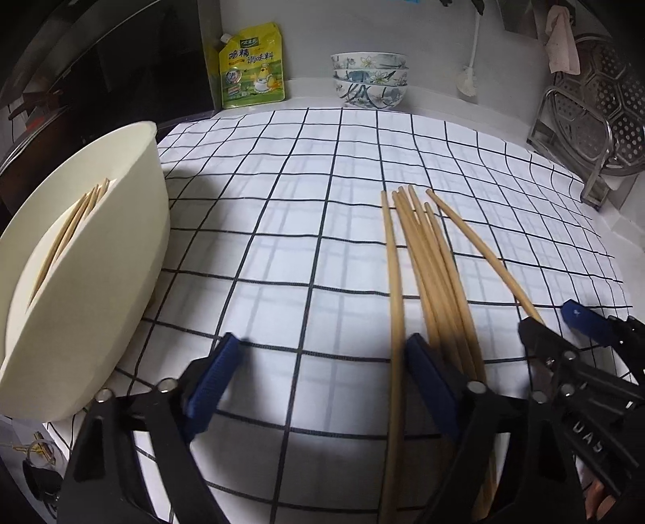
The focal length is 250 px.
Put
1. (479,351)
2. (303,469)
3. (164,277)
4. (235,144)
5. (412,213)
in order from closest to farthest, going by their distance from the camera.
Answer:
(303,469) < (479,351) < (164,277) < (412,213) < (235,144)

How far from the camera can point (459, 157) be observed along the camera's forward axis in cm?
24.3

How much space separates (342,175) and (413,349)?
0.530 feet

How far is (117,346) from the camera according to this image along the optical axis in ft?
0.311

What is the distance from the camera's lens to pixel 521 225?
0.177 metres

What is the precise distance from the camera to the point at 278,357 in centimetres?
11.5

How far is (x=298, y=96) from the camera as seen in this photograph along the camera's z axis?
38.9 centimetres

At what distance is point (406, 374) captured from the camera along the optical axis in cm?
10.9

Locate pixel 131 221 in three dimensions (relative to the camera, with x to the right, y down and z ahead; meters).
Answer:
(-0.096, -0.024, 0.095)

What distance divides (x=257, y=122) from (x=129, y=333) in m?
0.294

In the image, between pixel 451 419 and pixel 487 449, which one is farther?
pixel 451 419

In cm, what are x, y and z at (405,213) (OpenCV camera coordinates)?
(6.2, -4.3, 17.4)

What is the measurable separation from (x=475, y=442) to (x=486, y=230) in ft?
0.578

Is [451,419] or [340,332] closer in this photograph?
[451,419]

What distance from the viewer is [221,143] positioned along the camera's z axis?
25.9 centimetres

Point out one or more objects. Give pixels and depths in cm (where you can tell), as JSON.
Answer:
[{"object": "steamer plate", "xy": [594, 124]}, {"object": "cream oval tub", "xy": [81, 282]}, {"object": "checked cloth", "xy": [290, 225], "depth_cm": 17.1}, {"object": "yellow seasoning pouch", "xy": [252, 67], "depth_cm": 32.9}]

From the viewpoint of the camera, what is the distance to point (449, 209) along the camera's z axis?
17.9cm

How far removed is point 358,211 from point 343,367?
114 mm
